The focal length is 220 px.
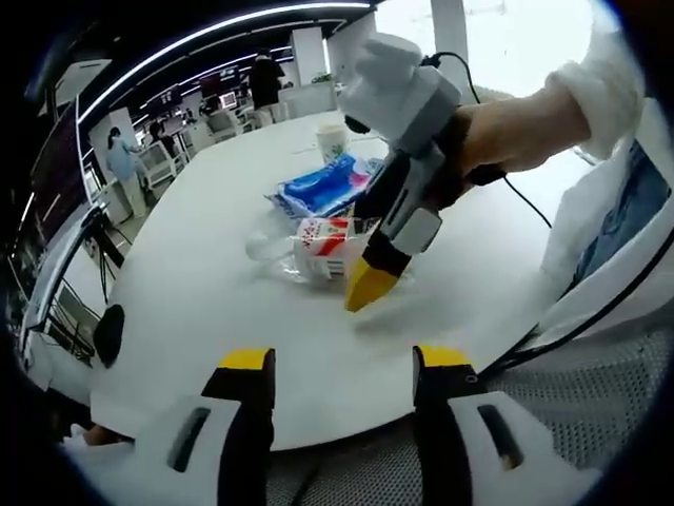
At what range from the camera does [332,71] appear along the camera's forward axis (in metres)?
4.465

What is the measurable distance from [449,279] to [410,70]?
18.9cm

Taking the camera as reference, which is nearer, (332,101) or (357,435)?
(357,435)

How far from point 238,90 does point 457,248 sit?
3.824 metres

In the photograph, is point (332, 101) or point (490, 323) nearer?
point (490, 323)

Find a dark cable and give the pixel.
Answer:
[528,201]

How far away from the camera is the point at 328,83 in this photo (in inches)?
54.22

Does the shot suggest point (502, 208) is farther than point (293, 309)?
Yes

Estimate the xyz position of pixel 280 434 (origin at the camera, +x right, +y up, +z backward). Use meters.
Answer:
(-0.048, -0.140, -0.120)

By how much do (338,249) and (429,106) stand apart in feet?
0.429

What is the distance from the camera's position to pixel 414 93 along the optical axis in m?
0.102

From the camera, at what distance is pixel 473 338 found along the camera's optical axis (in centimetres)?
15.9

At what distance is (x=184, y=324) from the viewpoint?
19.8 cm

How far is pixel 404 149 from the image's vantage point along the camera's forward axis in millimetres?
129

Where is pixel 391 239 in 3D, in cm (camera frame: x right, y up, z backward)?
(3.1, 0.7, -14.4)

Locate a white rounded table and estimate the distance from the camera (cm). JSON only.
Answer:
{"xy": [200, 307], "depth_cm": 21.4}

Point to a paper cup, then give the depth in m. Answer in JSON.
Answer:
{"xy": [332, 141], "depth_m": 0.369}

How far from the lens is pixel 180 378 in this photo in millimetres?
150

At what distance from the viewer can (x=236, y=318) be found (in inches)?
7.92

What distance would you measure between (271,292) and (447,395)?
0.645 ft
